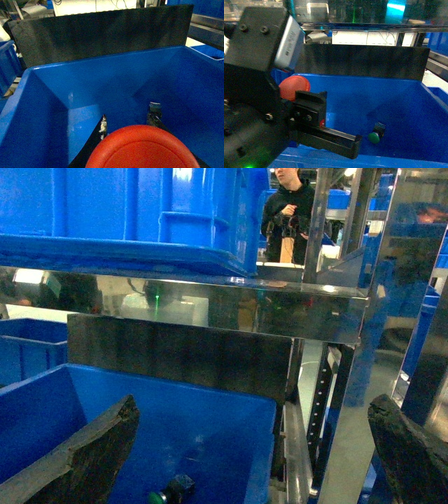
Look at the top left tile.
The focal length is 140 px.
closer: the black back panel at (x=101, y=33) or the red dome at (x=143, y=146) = red dome
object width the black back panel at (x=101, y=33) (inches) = 4.3
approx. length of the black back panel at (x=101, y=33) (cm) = 47.6
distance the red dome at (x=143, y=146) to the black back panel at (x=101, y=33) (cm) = 35.4
